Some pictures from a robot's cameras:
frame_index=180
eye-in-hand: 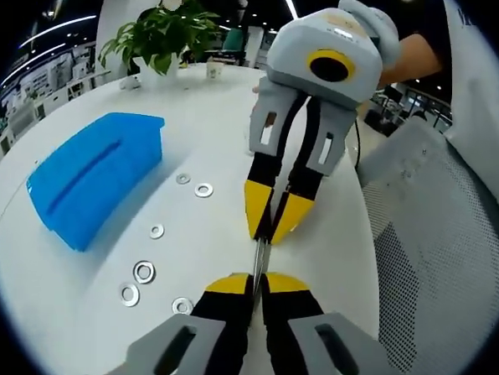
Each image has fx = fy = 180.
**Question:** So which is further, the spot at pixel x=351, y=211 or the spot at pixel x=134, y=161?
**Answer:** The spot at pixel x=351, y=211.

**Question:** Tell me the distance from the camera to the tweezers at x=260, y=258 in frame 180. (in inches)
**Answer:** Approximately 5.2 inches.

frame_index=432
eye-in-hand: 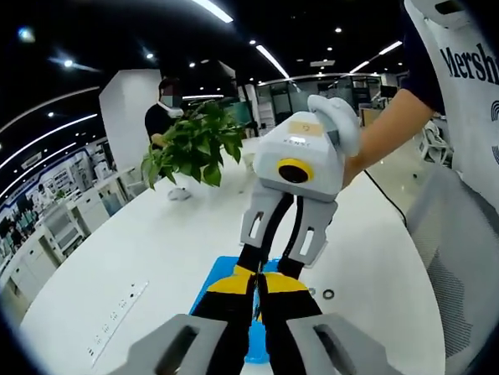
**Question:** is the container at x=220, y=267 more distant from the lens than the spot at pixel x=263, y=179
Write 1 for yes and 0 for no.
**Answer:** 1

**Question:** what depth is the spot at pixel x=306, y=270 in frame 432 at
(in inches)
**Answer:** Approximately 11.0 inches.

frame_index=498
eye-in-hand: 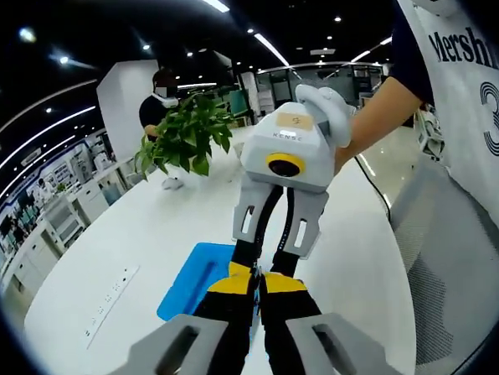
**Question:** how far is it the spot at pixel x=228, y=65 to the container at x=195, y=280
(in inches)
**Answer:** Approximately 76.7 inches.

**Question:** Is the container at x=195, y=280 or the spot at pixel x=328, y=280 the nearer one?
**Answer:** The spot at pixel x=328, y=280.

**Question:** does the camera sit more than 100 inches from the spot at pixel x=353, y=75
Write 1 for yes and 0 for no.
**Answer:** 1

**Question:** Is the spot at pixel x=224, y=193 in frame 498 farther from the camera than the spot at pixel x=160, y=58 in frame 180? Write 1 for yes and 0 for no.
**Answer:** 1

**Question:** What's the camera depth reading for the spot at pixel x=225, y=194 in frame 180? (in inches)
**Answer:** Approximately 7.1 inches.

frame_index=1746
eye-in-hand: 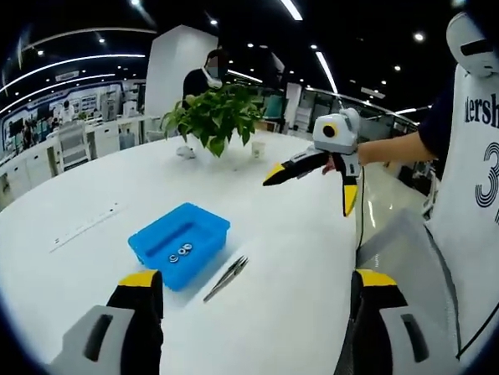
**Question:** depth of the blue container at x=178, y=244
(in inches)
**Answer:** Approximately 12.7 inches.

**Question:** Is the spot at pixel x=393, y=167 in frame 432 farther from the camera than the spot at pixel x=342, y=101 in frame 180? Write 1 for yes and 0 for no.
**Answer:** 1

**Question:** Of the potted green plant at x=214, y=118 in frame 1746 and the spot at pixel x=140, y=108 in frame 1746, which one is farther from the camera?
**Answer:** The spot at pixel x=140, y=108 in frame 1746.

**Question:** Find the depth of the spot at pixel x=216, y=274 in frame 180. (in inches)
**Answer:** Approximately 4.7 inches.

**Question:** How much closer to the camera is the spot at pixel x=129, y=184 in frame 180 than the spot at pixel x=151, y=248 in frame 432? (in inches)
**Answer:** 11.0 inches.

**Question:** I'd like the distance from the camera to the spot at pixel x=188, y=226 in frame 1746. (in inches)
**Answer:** Approximately 14.8 inches.

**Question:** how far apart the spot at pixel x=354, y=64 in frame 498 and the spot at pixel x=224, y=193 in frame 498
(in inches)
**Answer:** Approximately 252.4 inches.

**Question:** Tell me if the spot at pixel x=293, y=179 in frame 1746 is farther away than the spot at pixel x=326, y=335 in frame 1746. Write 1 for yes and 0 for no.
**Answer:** 1

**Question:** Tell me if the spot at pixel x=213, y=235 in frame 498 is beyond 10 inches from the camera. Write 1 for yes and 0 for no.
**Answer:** 1

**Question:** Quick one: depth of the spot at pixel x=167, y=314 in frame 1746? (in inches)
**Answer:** Approximately 7.5 inches.

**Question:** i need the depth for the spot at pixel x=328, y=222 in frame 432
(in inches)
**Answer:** Approximately 5.7 inches.

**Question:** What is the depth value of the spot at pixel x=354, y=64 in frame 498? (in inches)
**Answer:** Approximately 158.2 inches.

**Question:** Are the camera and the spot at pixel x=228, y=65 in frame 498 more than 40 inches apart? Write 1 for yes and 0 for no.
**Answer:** 1

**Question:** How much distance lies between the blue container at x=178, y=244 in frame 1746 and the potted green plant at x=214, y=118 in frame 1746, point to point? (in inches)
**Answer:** Approximately 16.4 inches.

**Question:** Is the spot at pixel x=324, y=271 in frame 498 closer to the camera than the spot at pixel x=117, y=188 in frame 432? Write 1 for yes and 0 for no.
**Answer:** 1

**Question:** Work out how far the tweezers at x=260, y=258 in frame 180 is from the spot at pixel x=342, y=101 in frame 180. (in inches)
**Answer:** Approximately 5.4 inches.

